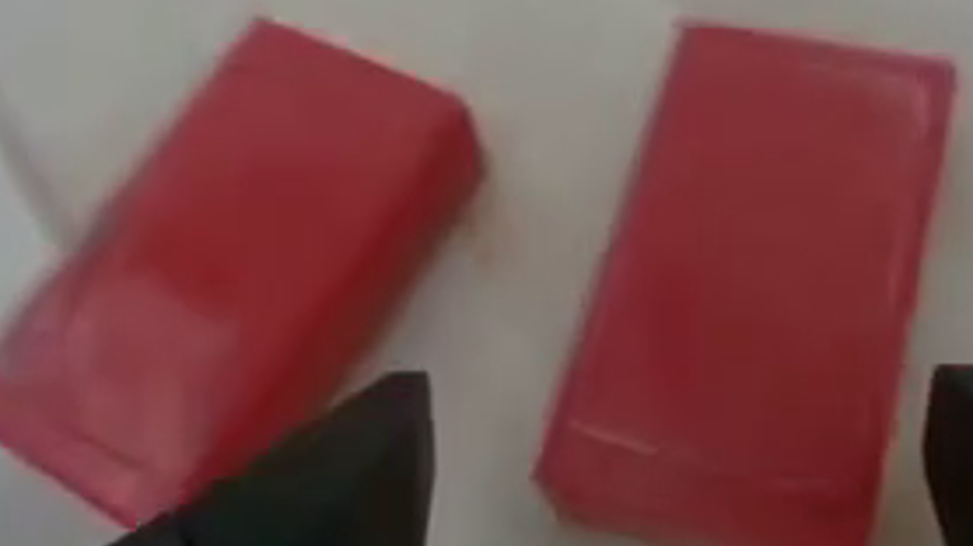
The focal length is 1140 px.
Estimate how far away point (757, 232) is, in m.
0.127
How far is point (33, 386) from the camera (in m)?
0.127
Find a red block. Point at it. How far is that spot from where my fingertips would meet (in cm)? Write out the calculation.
Where the fingertips would meet: pixel (697, 420), depth ≈ 11.0 cm
Red block: pixel (750, 292), depth ≈ 12.3 cm
Ahead = object depth − fingertip depth = 12.3 − 11.0 = 1.3 cm
Right of the fingertips ≈ 0.7 cm
Down from the fingertips ≈ -1.1 cm
Straight-line distance = √(ahead² + right² + down²) = √(1.3² + 0.7² + (-1.1)²) = 1.8 cm
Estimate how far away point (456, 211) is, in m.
0.146
